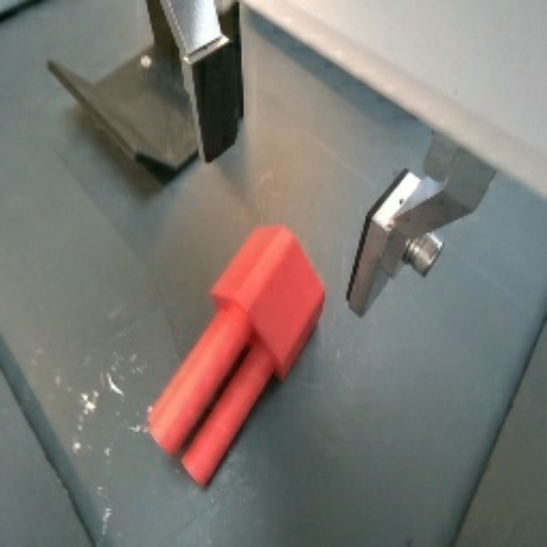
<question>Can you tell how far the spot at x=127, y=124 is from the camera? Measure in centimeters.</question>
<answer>26.7</answer>
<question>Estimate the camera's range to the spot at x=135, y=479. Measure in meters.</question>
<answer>0.176</answer>
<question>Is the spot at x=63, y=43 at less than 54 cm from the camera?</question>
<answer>Yes</answer>
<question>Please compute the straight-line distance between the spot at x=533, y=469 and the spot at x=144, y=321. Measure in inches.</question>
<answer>8.6</answer>
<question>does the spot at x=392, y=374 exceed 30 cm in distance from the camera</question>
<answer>No</answer>
